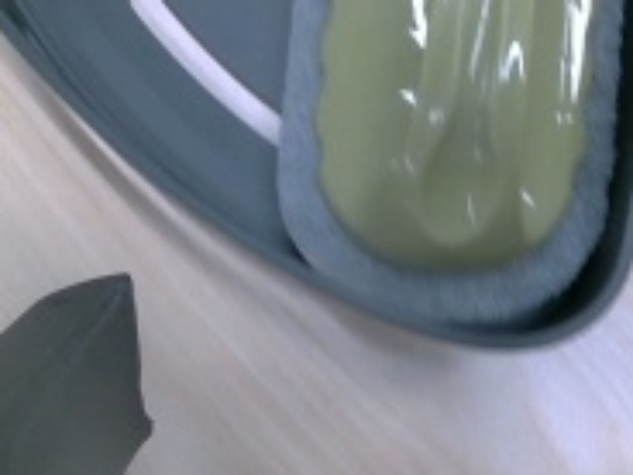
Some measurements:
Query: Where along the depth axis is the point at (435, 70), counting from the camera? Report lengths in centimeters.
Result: around 15.9 cm
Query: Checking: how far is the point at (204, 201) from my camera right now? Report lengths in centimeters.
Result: around 20.1 cm
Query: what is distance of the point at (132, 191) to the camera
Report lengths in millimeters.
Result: around 203 mm
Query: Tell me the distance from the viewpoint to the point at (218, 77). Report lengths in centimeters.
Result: around 20.6 cm
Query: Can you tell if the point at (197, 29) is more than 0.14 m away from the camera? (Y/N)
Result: Y
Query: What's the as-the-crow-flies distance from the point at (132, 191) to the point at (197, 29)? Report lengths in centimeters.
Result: around 4.7 cm
